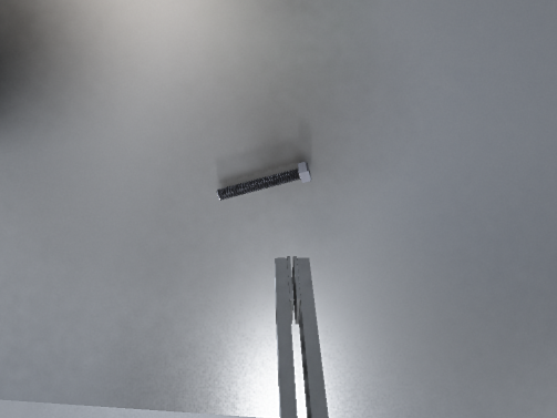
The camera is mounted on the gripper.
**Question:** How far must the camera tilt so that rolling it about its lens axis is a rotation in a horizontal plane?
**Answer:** 33 deg.

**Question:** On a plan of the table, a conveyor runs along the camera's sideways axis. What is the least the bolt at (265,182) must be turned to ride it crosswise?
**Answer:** 73 deg.

